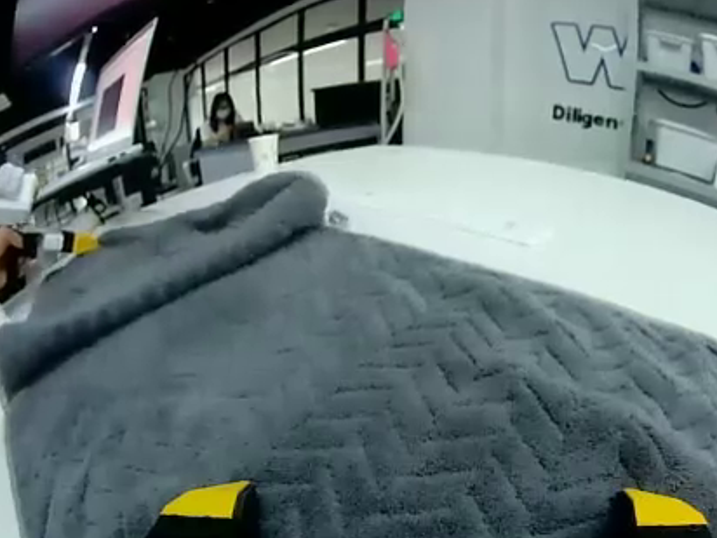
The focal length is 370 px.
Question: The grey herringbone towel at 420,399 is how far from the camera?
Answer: Looks like 14.7 cm.

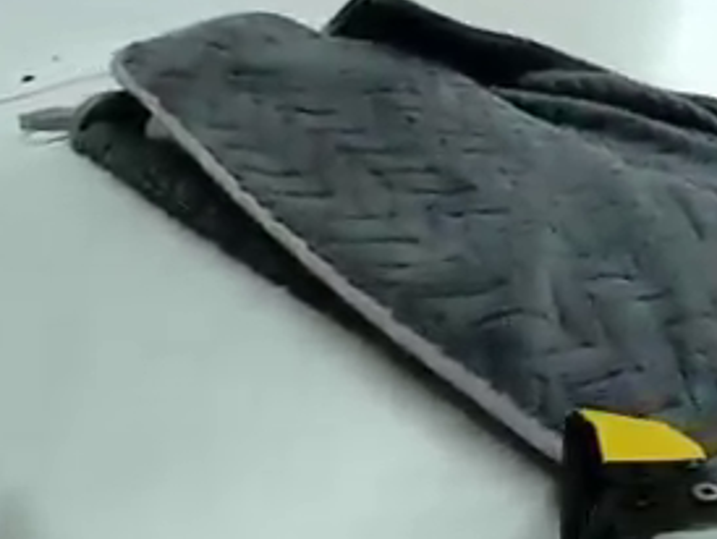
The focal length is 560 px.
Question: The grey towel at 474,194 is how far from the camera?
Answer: Looks like 21.3 cm.

